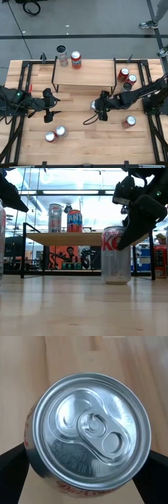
To line the hand up with the silver Diet Coke can at pixel (88,431), how far left or right, and how far up or down?
Answer: Right: 0.1 cm and up: 2.6 cm
